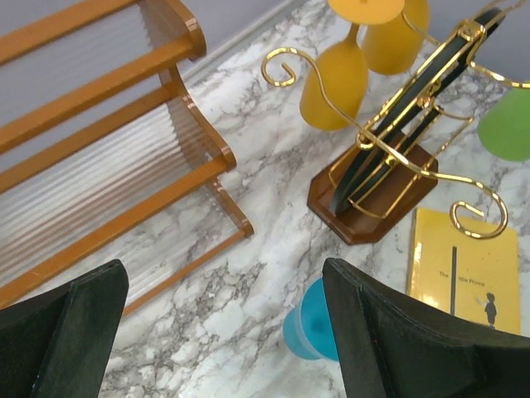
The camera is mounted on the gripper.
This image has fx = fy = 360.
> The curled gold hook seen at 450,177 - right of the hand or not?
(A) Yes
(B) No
(A)
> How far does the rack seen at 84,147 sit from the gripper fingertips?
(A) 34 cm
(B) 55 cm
(A)
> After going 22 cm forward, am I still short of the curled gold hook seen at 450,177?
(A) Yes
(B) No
(B)
